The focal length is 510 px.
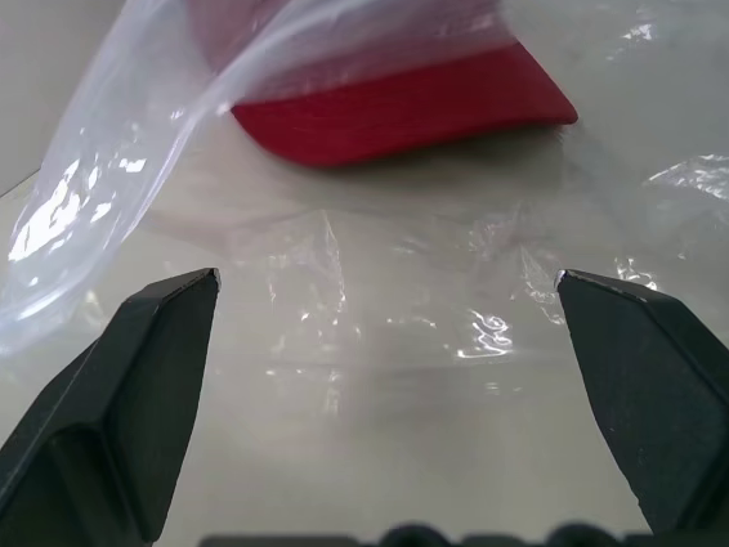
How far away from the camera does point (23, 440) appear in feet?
0.18

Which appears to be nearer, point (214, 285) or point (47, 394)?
point (47, 394)

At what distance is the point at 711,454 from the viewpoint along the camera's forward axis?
6.3 cm

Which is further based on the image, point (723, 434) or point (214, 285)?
point (214, 285)

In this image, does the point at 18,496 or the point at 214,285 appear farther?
the point at 214,285

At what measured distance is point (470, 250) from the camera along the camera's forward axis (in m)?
0.17

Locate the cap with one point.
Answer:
(412,107)

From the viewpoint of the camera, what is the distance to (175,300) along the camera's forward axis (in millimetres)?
77

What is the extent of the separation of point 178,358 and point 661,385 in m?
0.07

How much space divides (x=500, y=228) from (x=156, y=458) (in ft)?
0.46

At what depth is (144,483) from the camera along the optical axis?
66mm

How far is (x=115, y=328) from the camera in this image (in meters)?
0.07

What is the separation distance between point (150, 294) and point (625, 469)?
0.261ft

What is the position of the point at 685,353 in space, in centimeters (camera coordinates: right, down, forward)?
(4.3, 1.1, 6.9)

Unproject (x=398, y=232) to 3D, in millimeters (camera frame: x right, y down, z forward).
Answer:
(12, -14, 177)

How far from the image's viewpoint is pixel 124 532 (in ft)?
0.22

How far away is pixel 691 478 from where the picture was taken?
6.7 centimetres
